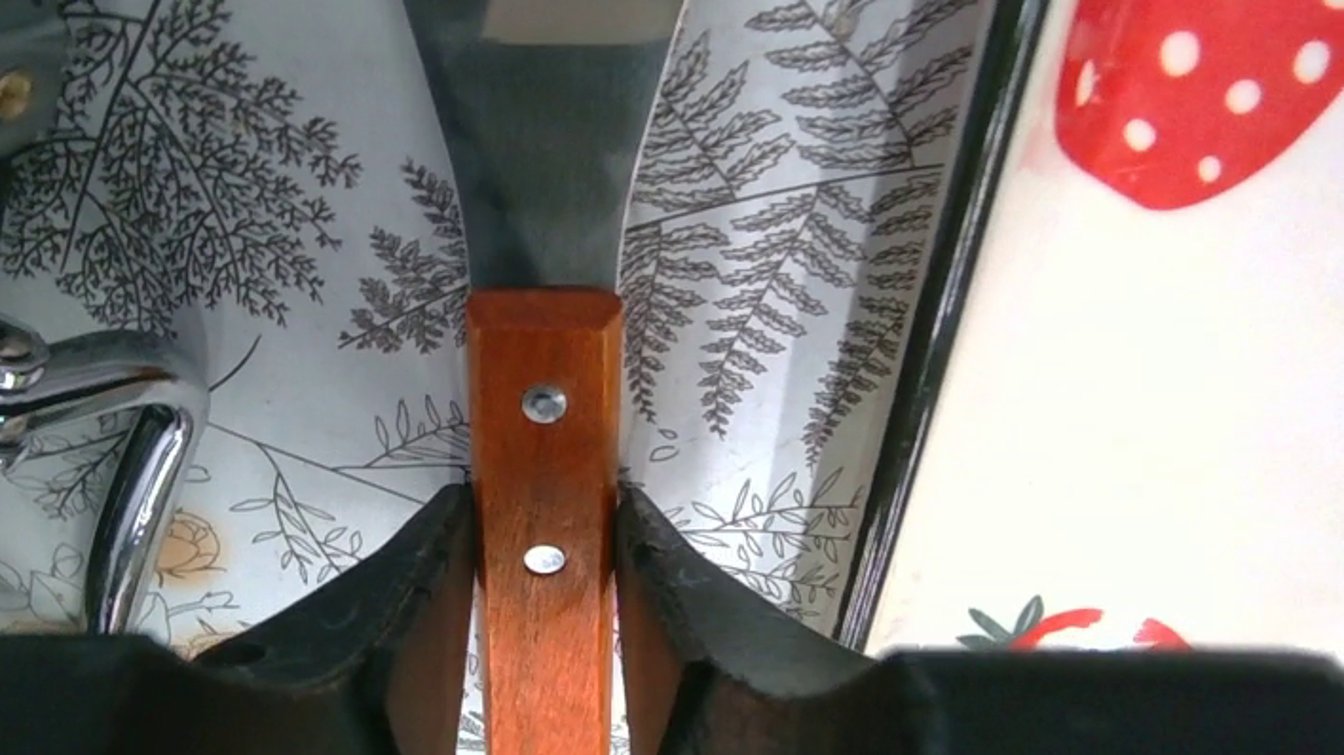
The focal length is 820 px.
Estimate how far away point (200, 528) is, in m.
0.159
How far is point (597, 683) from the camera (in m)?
0.147
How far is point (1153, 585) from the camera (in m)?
0.153
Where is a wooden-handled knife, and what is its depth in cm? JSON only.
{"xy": [541, 14], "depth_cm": 10.1}
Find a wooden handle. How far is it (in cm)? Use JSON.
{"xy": [541, 331], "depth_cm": 11.7}
